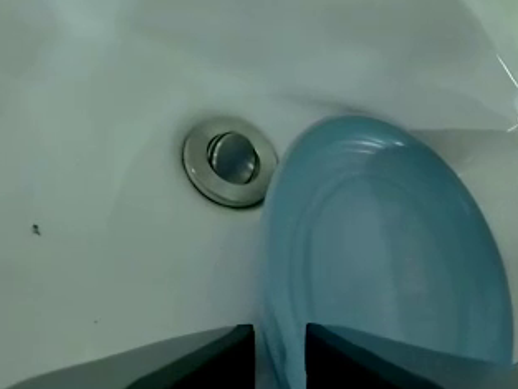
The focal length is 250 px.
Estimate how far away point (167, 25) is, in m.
0.135
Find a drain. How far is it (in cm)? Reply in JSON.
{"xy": [230, 161], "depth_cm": 14.6}
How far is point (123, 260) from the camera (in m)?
0.105
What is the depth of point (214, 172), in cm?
13.9
